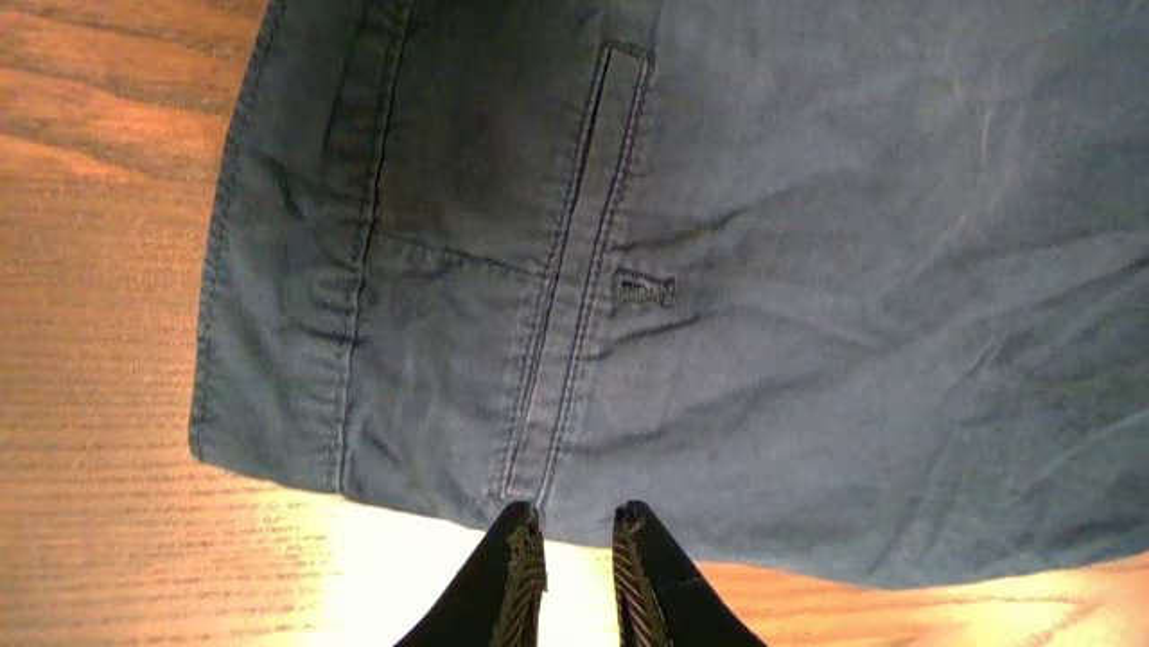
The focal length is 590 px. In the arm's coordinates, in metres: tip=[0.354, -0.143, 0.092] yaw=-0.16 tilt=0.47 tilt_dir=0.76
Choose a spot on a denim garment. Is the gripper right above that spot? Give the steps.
Denim garment: at (695, 257)
Where the gripper would land: (489, 408)
Error right in the picture: about 0.065 m
Error up in the picture: about 0.047 m
Picture right, in the arm's axes = (cos(yaw), sin(yaw)) = (cos(-0.16), sin(-0.16)) = (0.987, -0.159)
Picture up, in the arm's axes = (-sin(yaw), cos(yaw)) = (0.159, 0.987)
Move = error right * picture right + error up * picture up = 0.065 * (0.987, -0.159) + 0.047 * (0.159, 0.987) = (0.072, 0.036) m
New position = tip + move = (0.354, -0.143) + (0.072, 0.036) = (0.426, -0.107) m
Distance to move = sqrt(0.072^2 + 0.036^2) = 0.080 m
Lined up (within 0.02 m)? 0.080 >= 0.02, so no
